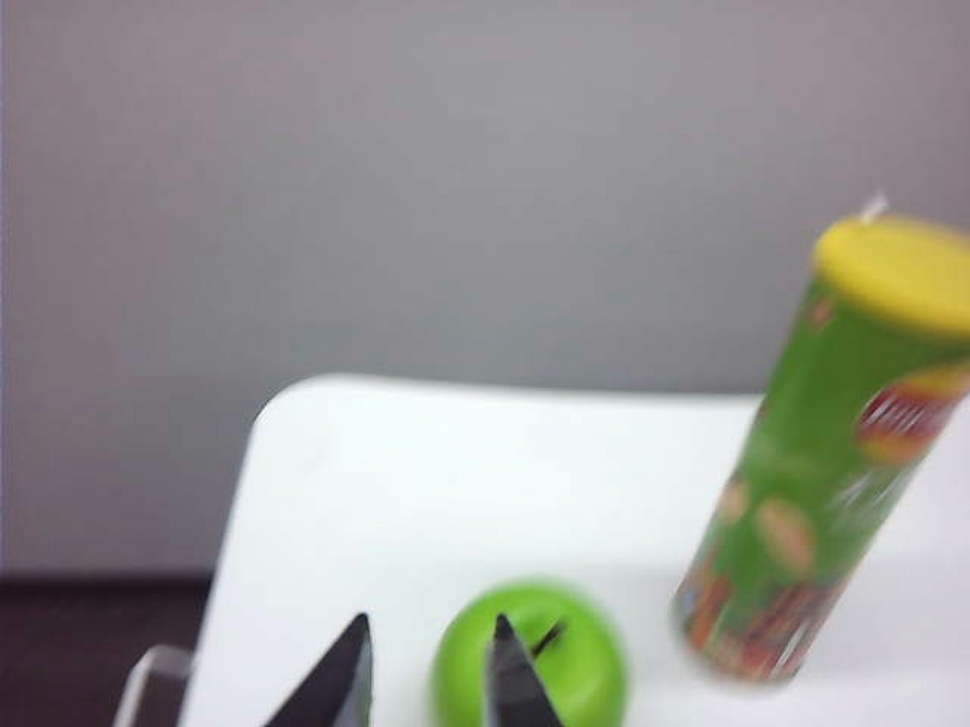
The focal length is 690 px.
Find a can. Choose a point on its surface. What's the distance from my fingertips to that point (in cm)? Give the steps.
Where the fingertips would meet: pixel (430, 640), depth ≈ 9.5 cm
Can: pixel (811, 485), depth ≈ 26.5 cm
Ahead = object depth - fingertip depth = 26.5 - 9.5 = 17.0 cm
Right of the fingertips ≈ 12.9 cm
Down from the fingertips ≈ 0.8 cm
Straight-line distance = sqrt(ahead^2 + right^2 + down^2) = sqrt(17.0^2 + 12.9^2 + 0.8^2) = 21.4 cm
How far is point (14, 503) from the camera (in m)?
0.964
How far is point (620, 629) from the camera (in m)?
0.347
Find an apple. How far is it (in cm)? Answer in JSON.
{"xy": [569, 673], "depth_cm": 25.1}
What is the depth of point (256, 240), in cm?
75.9
